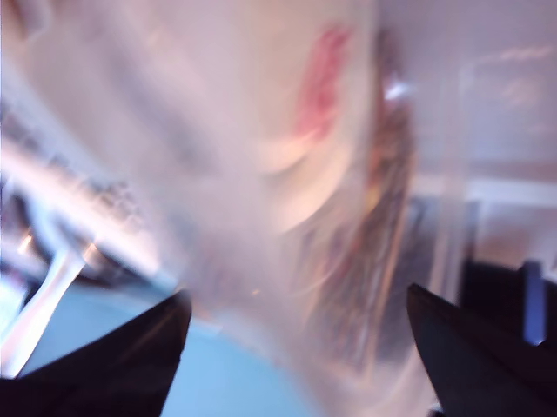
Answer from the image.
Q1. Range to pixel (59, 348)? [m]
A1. ~0.630 meters

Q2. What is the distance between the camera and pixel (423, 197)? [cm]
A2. ~52.4 centimeters

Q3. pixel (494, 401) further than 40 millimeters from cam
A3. yep

